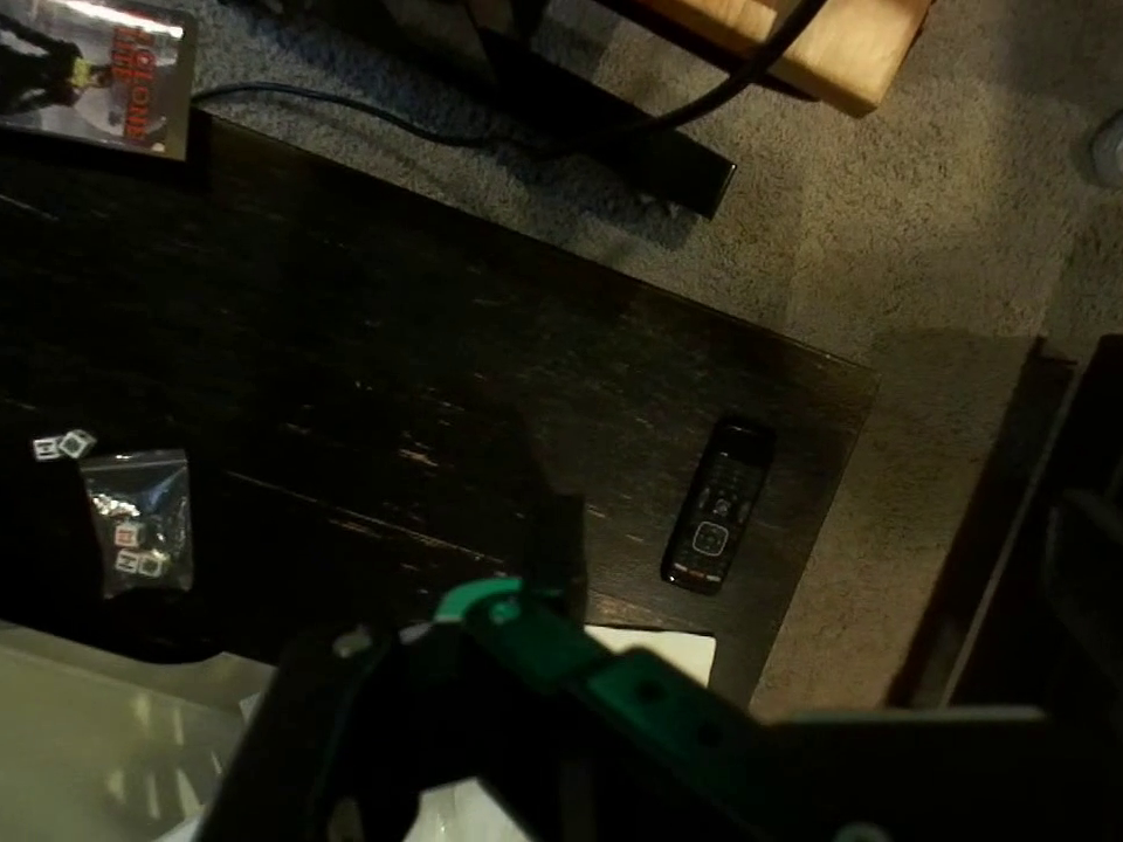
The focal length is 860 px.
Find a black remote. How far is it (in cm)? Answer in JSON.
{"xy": [721, 505], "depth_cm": 75.1}
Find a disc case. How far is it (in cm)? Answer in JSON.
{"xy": [56, 76], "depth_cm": 62.7}
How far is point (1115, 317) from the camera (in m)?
1.16
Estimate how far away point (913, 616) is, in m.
1.20
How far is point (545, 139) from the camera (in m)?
1.08
